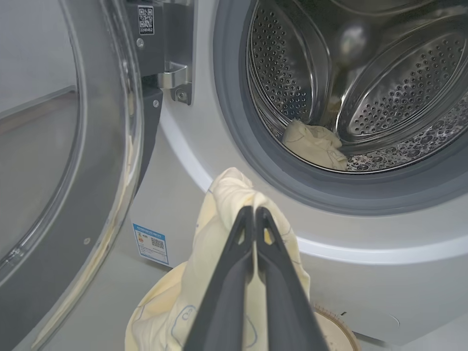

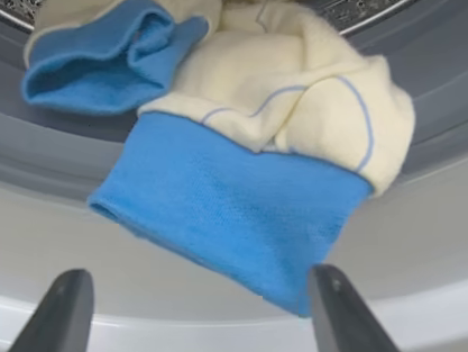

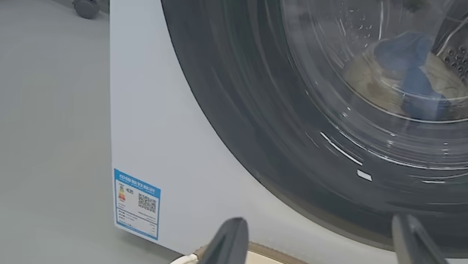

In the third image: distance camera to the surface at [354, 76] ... 32.5 cm
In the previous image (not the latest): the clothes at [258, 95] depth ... 18.0 cm
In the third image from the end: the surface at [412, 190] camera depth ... 26.9 cm
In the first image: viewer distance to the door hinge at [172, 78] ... 23.2 cm
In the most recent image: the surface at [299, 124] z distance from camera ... 35.3 cm
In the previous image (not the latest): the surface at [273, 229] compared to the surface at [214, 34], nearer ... the surface at [273, 229]
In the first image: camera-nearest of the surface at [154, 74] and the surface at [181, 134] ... the surface at [154, 74]
